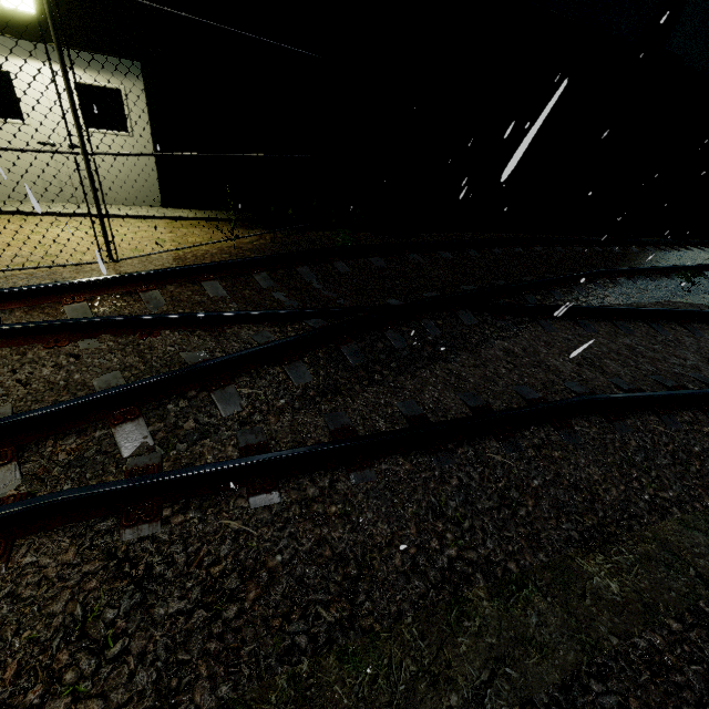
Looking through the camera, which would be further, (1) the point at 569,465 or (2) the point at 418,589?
(1) the point at 569,465

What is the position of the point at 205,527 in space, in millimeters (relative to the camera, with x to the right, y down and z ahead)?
(-947, 1102, 2254)

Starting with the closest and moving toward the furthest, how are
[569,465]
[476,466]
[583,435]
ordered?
[476,466] < [569,465] < [583,435]

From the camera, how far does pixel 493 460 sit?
3098 mm

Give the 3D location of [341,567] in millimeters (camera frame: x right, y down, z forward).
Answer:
(-81, 1355, 2252)

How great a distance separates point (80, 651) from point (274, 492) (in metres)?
1.19

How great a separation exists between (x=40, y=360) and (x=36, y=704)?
264 cm

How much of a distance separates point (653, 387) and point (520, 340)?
166 centimetres

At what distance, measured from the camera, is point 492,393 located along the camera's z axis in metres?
3.88

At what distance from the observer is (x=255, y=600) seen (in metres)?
2.04

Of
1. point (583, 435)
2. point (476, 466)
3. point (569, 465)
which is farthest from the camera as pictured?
point (583, 435)

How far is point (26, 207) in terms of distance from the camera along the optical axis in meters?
6.54

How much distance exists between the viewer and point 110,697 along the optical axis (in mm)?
1658

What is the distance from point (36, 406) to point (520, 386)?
4594mm

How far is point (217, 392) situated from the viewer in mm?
3113

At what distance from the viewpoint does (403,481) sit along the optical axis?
9.11ft

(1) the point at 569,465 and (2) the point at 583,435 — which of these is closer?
(1) the point at 569,465

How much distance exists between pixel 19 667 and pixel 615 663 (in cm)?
317

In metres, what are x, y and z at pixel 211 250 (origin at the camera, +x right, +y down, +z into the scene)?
(-2.43, -1.75, 6.00)

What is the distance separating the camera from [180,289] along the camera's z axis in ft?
15.0

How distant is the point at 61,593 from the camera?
1.89 m

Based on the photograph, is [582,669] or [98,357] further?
[98,357]

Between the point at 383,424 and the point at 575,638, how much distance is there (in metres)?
1.89
